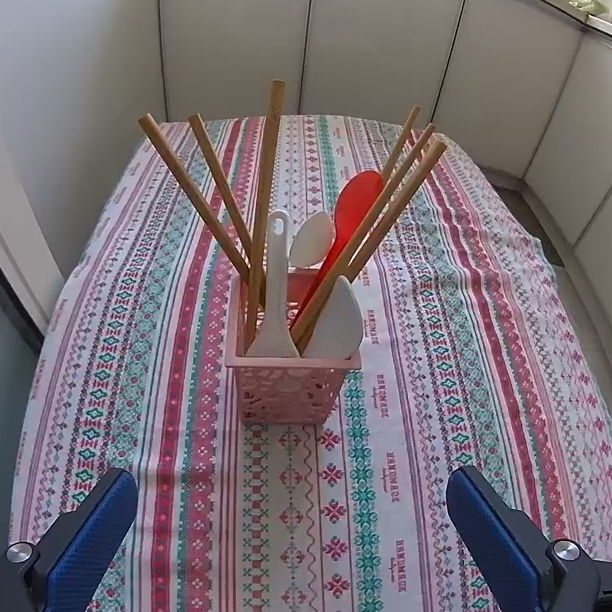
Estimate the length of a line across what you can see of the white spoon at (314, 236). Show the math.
Real span ≈ 4.0 cm
Endpoints: (299, 269), (327, 212)
Apparent span = sqrt((327 - 299)^2 + (269 - 212)^2) = 64 px
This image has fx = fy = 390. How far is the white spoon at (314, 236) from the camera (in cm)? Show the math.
Depth = focal length * real span / apparent span = 390 * 4.0 / 64 = 24.4 cm
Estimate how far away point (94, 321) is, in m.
0.334
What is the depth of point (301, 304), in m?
0.269
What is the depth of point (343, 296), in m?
0.214
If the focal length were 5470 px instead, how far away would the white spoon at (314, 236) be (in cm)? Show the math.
Depth = focal length * real span / apparent span = 5470 * 4.0 / 64 = 341.9 cm
